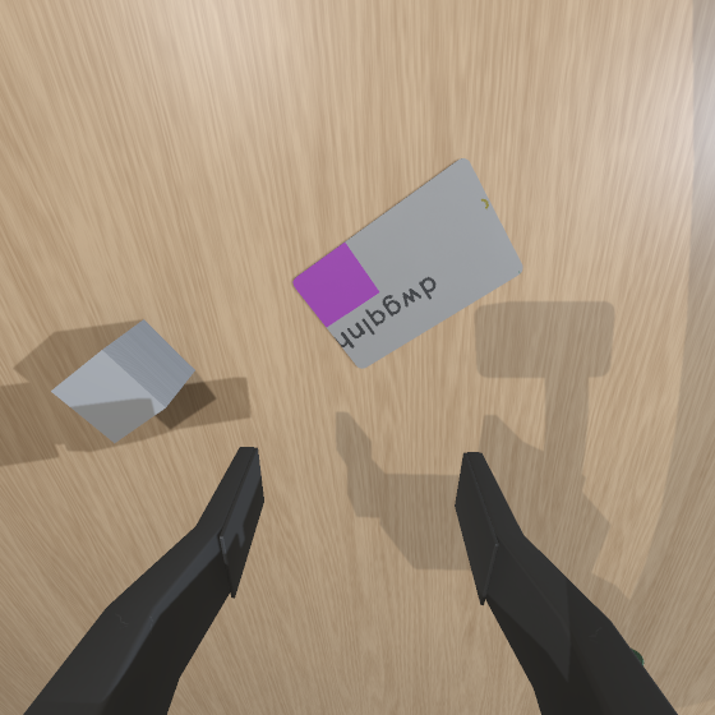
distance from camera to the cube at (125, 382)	15.8 cm
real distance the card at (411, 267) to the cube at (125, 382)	12.7 cm
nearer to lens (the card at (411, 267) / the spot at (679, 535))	The card at (411, 267)
